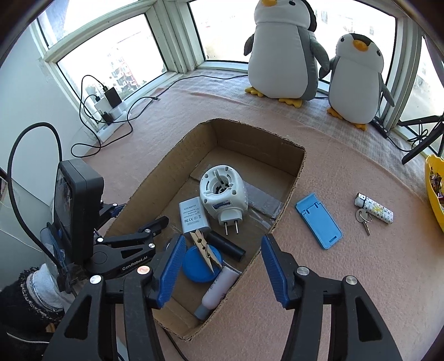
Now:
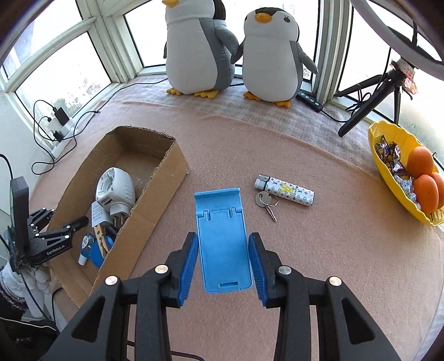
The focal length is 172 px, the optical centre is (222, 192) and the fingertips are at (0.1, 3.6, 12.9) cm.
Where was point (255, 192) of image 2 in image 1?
[355, 209]
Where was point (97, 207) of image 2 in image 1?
[190, 208]
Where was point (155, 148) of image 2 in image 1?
[263, 151]
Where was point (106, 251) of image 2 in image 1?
[218, 265]
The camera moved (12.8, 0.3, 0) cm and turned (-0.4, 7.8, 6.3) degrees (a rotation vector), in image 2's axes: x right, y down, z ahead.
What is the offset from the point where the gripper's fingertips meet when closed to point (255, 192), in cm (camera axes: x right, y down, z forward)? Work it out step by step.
Match in image 1: (355, 209)
Lens distortion: too large to triangulate
Depth by eye ≈ 22.6 cm
Right of the camera = (x - centre x) × depth / focal length = (255 - 222) × 22.6 / 172 = 4.3 cm
Down from the camera = (y - centre y) × depth / focal length = (192 - 192) × 22.6 / 172 = 0.0 cm
Offset = (right, down, depth) - fingertips = (4.3, 0.0, 22.6) - (0.1, 3.6, 12.9) = (4.2, -3.6, 9.7) cm
If I closed now, would that point be between the fingertips? no
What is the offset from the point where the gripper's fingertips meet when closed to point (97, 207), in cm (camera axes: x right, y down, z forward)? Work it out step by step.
Match in image 1: (190, 208)
Lens distortion: too large to triangulate
Depth by eye ≈ 21.8 cm
Right of the camera ≈ -19.8 cm
Down from the camera ≈ 2.3 cm
Offset = (right, down, depth) - fingertips = (-19.8, 2.3, 21.8) - (0.1, 3.6, 12.9) = (-19.9, -1.3, 8.9) cm
If I closed now, would that point be between the fingertips? no
